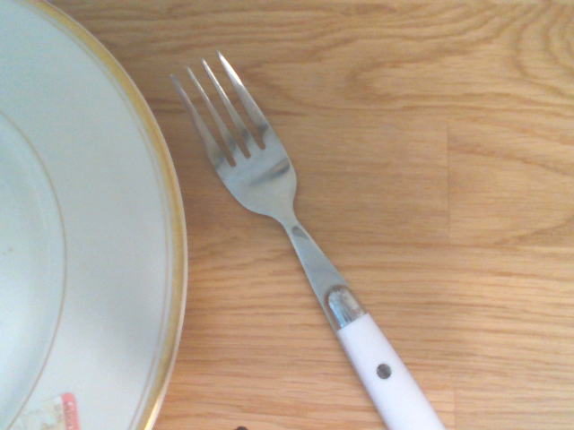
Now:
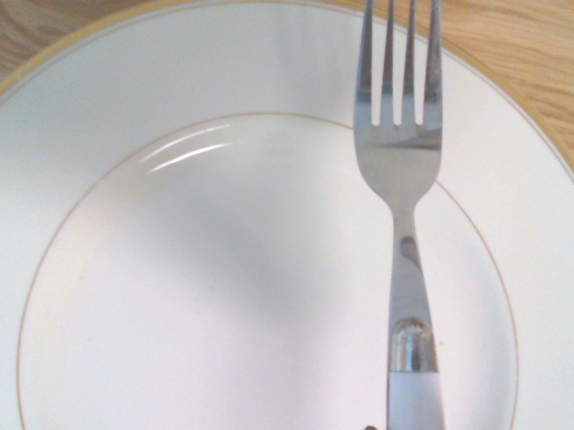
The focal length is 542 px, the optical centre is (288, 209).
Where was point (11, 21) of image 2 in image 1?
out of view
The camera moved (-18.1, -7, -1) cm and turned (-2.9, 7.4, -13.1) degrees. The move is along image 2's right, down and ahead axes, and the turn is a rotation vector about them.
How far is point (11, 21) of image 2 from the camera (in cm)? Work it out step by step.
Match in image 1: out of view, so can't triangulate
Depth by eye ≈ 21.0 cm
